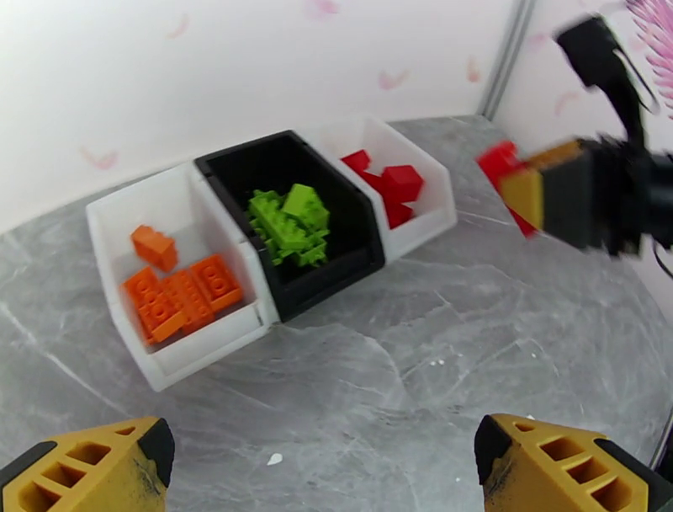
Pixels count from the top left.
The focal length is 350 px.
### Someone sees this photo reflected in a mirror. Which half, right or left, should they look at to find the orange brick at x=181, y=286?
right

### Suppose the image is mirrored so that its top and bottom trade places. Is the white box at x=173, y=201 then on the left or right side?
left

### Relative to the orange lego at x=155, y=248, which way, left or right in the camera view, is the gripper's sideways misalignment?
right

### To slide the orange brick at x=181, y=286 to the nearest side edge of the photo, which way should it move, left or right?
left

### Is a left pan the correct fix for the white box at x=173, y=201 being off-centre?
yes

